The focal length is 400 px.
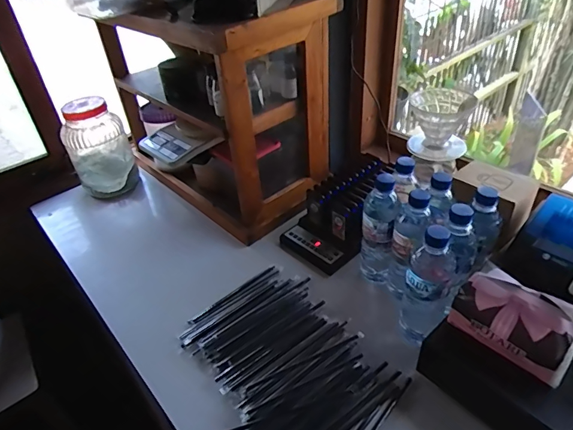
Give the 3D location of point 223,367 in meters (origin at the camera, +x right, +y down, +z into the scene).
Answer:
(-0.102, 0.244, 0.653)

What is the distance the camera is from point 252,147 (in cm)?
79.9

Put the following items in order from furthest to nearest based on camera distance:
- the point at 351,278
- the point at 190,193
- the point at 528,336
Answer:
1. the point at 190,193
2. the point at 351,278
3. the point at 528,336

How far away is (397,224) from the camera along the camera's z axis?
684mm

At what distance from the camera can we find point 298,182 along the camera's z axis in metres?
0.950

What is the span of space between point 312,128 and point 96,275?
0.554 metres

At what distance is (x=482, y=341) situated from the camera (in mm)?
560

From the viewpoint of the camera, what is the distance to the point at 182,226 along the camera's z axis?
0.986m

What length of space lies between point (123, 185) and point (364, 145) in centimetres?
65.9

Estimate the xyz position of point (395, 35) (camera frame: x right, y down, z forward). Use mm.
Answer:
(248, -410, 917)

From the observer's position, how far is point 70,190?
1.075 m

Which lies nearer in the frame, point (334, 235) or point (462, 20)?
point (334, 235)

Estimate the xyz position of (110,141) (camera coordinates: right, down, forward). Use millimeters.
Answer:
(-454, -190, 1025)

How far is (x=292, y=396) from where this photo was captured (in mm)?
600

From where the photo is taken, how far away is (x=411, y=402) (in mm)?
608

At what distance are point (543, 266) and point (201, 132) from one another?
0.700 m

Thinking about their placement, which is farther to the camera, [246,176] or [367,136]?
[367,136]

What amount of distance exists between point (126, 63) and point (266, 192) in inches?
20.86

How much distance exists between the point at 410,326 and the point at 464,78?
7.708 ft

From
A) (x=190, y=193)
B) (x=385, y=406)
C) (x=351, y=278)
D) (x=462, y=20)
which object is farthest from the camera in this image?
(x=462, y=20)

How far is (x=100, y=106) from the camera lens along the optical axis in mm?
934

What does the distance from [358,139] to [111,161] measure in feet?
2.194
